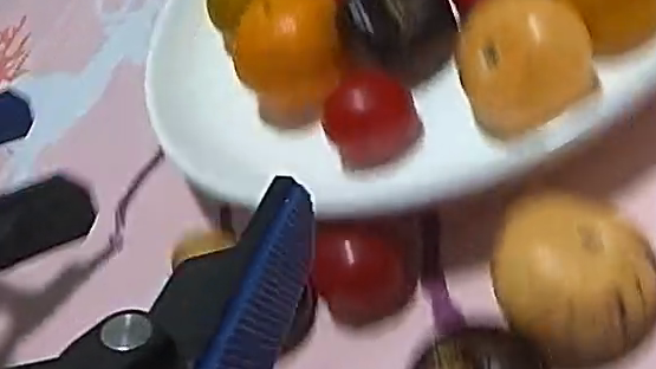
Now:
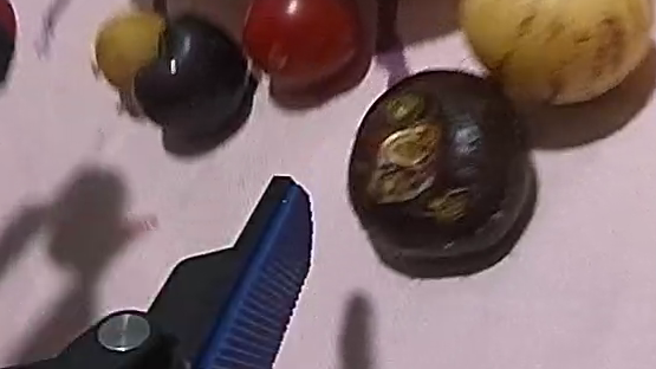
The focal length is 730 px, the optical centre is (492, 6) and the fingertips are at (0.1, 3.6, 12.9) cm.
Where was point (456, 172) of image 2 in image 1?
out of view
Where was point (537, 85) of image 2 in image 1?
[557, 345]
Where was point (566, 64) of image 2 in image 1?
[582, 340]
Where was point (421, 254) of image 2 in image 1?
out of view
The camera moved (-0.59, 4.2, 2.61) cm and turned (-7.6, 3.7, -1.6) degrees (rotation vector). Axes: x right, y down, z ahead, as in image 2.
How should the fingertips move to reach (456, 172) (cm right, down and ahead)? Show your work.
Match in image 1: out of view, so can't triangulate
Estimated depth ≈ 13.7 cm
Right of the camera = (x − centre x) × depth ÷ focal length = (456 − 492) × 13.7 ÷ 730 = -0.7 cm
Down from the camera = (y − centre y) × depth ÷ focal length = (172 − 6) × 13.7 ÷ 730 = 3.1 cm
From the fingertips = (right, down, depth) − fingertips = (-0.7, 3.1, 13.7) − (0.1, 3.6, 12.9) = (-0.8, -0.5, 0.8) cm
Is that point where the fingertips would close? maybe
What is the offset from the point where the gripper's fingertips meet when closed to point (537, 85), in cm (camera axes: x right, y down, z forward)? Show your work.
Match in image 1: (557, 345)
Lens distortion: too large to triangulate
Estimated depth ≈ 14.3 cm
Right of the camera = (x − centre x) × depth ÷ focal length = (537 − 492) × 14.3 ÷ 730 = 0.9 cm
Down from the camera = (y − centre y) × depth ÷ focal length = (85 − 6) × 14.3 ÷ 730 = 1.5 cm
From the fingertips = (right, down, depth) − fingertips = (0.9, 1.5, 14.3) − (0.1, 3.6, 12.9) = (0.8, -2.1, 1.4) cm
Is that point where the fingertips would close? no
